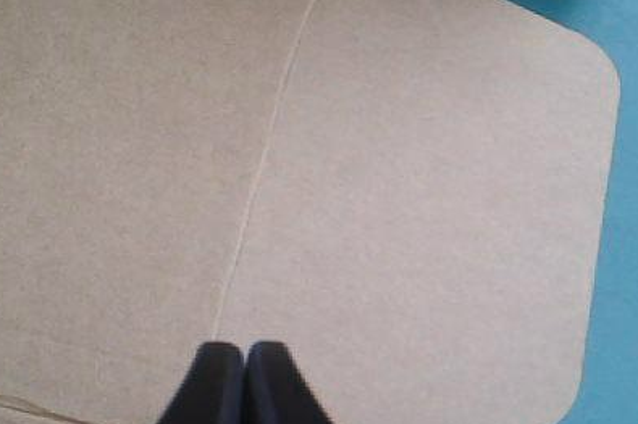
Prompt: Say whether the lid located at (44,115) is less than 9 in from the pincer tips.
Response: yes

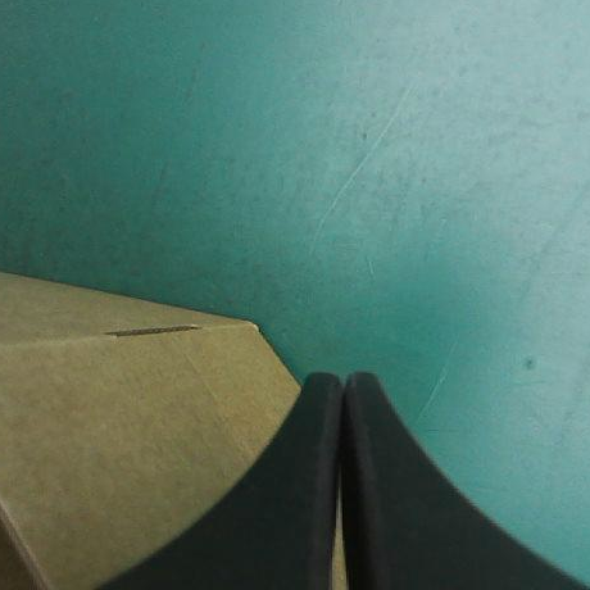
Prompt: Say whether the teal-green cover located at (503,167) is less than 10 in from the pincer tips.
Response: yes

